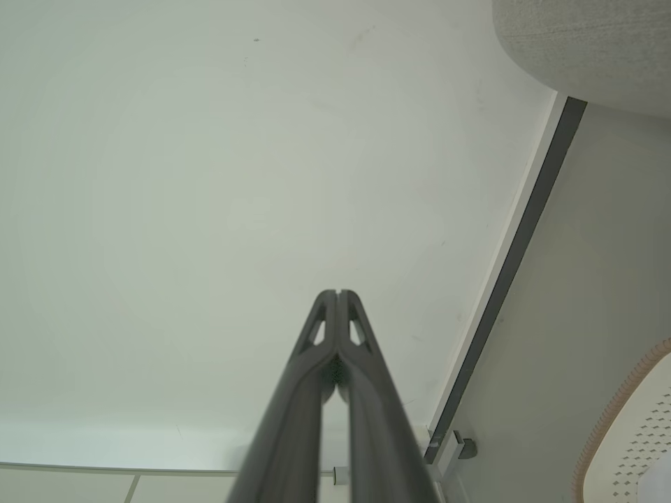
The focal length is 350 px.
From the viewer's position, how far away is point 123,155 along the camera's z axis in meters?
0.63

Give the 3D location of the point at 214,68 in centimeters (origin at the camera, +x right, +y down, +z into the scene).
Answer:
(-19.5, -29.5, 57.6)

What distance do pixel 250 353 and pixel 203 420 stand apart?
32.6 cm

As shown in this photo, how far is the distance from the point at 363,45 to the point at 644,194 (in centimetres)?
49.2

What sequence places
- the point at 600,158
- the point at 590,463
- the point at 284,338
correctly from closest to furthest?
1. the point at 590,463
2. the point at 600,158
3. the point at 284,338

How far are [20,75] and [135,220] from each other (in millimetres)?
285

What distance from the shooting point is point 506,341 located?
0.81 meters

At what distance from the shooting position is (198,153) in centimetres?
63.8

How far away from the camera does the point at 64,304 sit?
77.5 cm

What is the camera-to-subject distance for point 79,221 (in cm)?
68.4

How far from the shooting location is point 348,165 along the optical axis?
0.66 meters

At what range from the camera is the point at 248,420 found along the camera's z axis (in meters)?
1.00

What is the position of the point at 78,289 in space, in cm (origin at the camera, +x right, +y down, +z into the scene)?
(-57.4, 8.5, 75.8)

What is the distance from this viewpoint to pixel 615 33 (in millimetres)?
211

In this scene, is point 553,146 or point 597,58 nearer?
point 597,58

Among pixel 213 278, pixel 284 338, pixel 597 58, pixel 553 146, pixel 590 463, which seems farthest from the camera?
pixel 284 338

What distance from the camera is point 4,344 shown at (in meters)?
0.82

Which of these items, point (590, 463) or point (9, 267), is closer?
point (590, 463)

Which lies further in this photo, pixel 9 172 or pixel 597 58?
pixel 9 172

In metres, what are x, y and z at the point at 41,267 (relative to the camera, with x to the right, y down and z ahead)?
(-0.630, 0.033, 0.725)

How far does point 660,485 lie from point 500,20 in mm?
566

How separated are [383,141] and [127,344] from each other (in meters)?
0.77

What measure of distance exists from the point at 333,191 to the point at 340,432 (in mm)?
725
